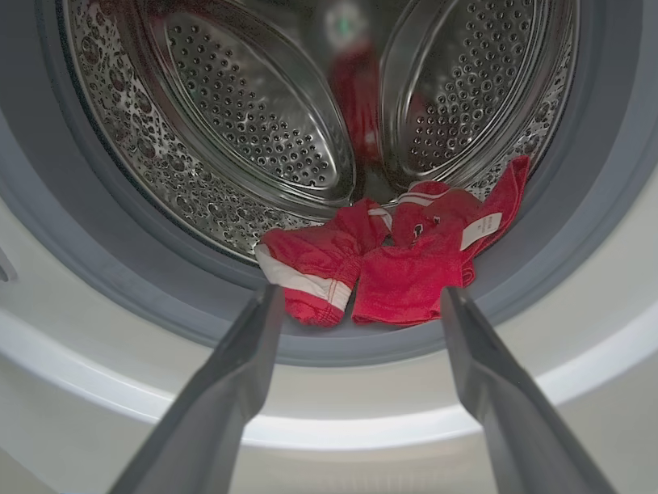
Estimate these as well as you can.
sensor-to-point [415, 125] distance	51.8 cm
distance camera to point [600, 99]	17.6 cm
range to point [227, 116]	53.7 cm
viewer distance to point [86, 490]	36.9 cm
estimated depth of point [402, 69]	47.3 cm
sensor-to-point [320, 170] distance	56.4 cm
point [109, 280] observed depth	24.1 cm
